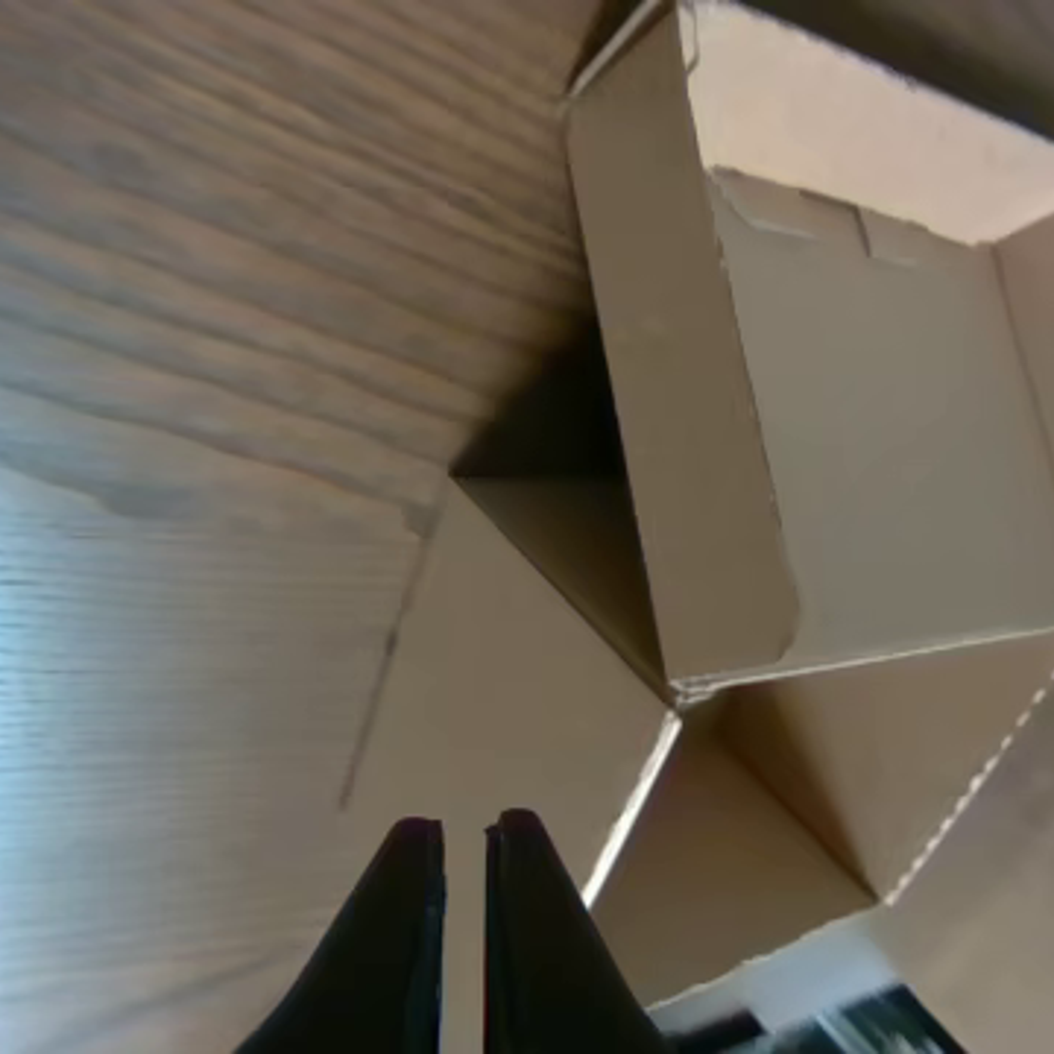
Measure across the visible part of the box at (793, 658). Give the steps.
Physical size ≈ 27.5 cm
Endpoints: (685, 987), (974, 114)
Size in the image = √((974 - 685)² + (987 - 114)²) = 920 px
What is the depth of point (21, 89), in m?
0.165
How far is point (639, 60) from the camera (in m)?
0.204
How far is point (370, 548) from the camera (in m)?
0.267
